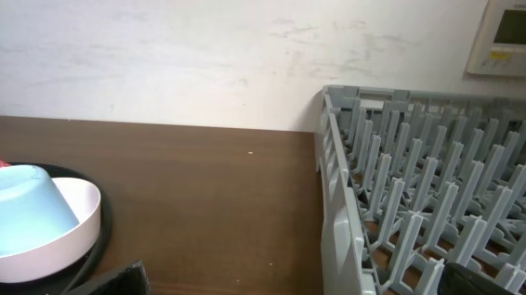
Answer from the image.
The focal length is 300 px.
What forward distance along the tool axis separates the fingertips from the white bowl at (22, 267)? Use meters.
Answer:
0.126 m
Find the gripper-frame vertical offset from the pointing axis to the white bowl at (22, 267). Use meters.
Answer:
down 0.117 m
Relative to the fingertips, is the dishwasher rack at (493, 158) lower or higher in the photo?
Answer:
higher
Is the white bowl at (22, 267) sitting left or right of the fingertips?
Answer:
left
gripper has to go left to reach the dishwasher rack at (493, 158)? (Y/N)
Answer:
N
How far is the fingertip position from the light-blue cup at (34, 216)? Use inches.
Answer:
11.1 in
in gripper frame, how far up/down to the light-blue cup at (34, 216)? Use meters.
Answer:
down 0.080 m
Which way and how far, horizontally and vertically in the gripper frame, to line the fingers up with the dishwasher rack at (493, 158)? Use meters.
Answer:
right 0.266 m, down 0.083 m
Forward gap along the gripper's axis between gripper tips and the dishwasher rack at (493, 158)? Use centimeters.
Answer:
29.3 cm
